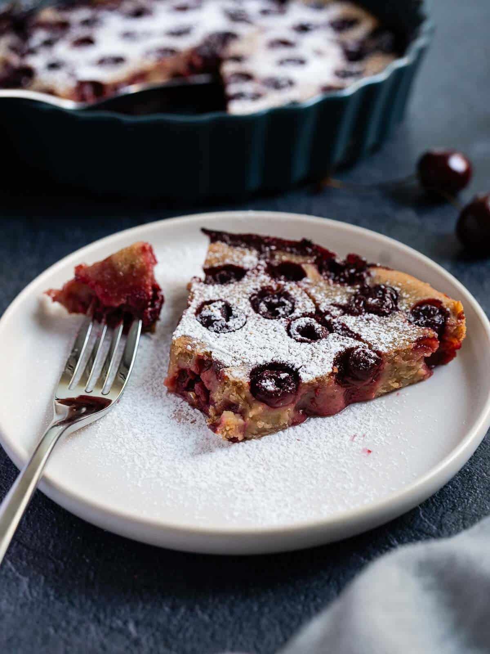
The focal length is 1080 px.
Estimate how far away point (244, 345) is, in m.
0.40
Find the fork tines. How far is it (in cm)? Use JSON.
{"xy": [94, 357], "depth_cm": 41.8}
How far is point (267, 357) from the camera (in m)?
0.40
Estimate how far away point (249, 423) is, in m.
0.39
